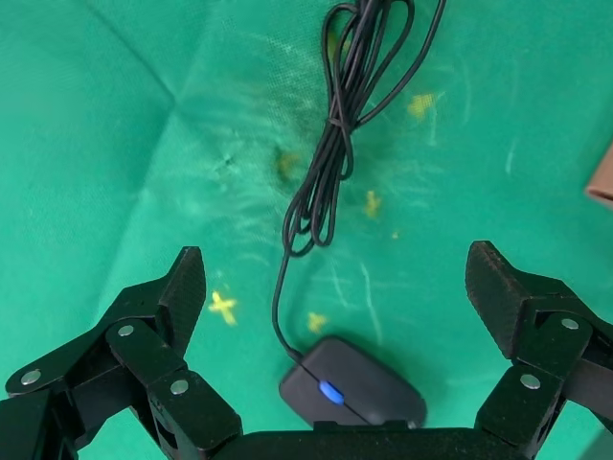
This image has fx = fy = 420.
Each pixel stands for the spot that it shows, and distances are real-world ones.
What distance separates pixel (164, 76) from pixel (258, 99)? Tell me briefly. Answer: Roughly 4 cm in a straight line.
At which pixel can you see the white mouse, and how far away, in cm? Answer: This image doesn't seem to have a white mouse in it.
